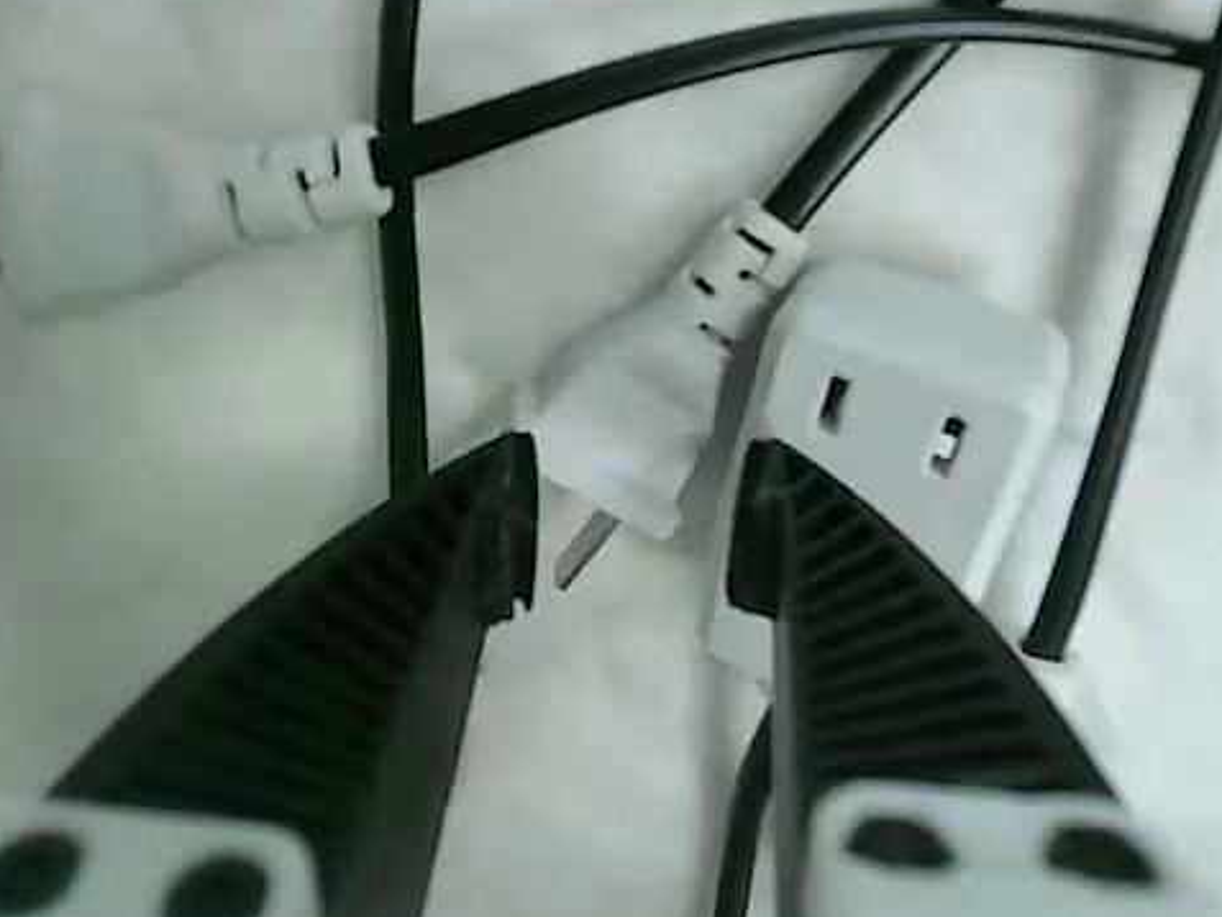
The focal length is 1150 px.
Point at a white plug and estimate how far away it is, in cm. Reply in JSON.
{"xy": [116, 213], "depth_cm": 12.8}
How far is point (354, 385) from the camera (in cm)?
13.9
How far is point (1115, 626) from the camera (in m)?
0.153
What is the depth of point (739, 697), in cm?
15.8
